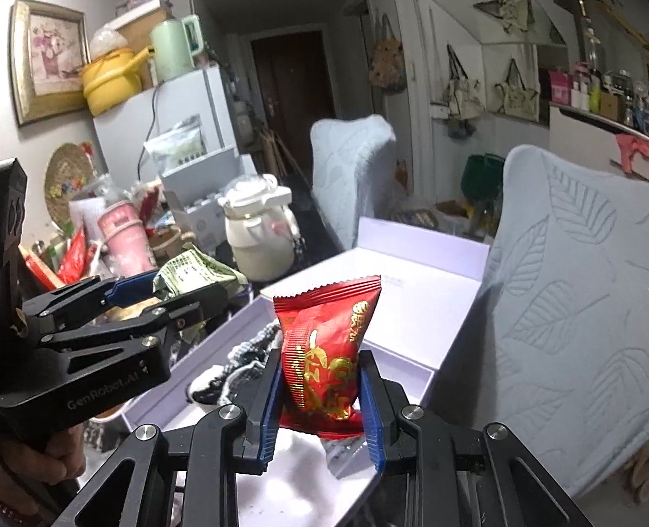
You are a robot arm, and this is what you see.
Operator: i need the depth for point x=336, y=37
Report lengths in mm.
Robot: Roughly 2666 mm from the viewpoint.
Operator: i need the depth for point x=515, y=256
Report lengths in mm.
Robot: Roughly 365 mm from the viewpoint.
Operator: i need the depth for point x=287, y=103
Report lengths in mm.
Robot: Roughly 3281 mm from the viewpoint.
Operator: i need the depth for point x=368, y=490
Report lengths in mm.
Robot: Roughly 166 mm from the viewpoint.
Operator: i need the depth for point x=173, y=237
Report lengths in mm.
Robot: Roughly 504 mm from the viewpoint.
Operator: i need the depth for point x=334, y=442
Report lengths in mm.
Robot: Roughly 191 mm from the viewpoint.
